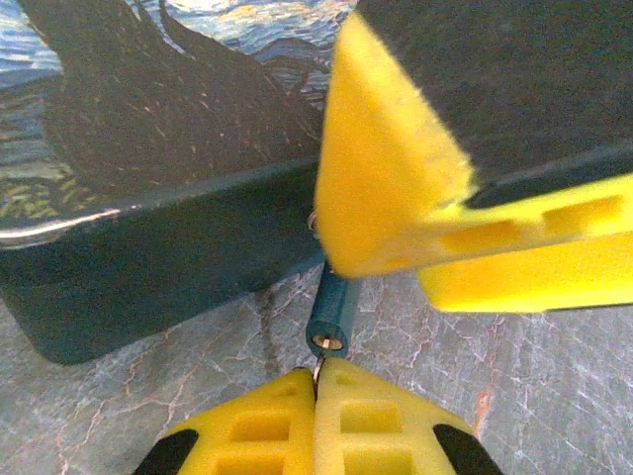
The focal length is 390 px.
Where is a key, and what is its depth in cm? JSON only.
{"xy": [322, 369], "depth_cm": 8.8}
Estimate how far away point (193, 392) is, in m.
0.117
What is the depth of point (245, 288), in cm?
13.2
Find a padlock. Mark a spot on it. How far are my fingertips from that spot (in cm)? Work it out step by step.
Where the fingertips would meet: pixel (316, 382), depth ≈ 9.4 cm
Padlock: pixel (329, 315), depth ≈ 8.8 cm
Ahead = object depth - fingertip depth = 8.8 - 9.4 = -0.6 cm
Right of the fingertips ≈ 0.3 cm
Down from the fingertips ≈ -1.7 cm
Total distance = √(ahead² + right² + down²) = √((-0.6)² + 0.3² + (-1.7)²) = 1.8 cm
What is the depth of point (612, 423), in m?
0.170
